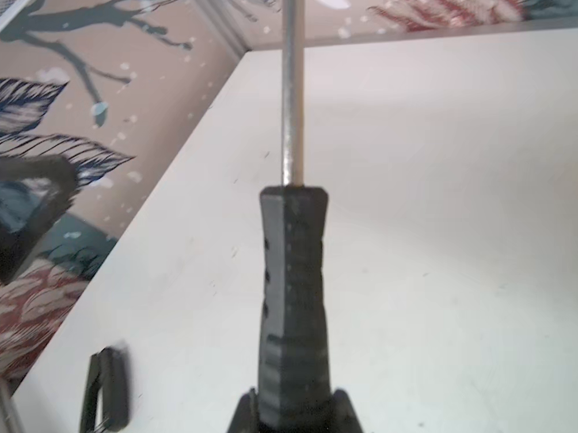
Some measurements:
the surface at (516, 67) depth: 415 mm
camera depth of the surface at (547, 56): 401 mm
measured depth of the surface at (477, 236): 354 mm
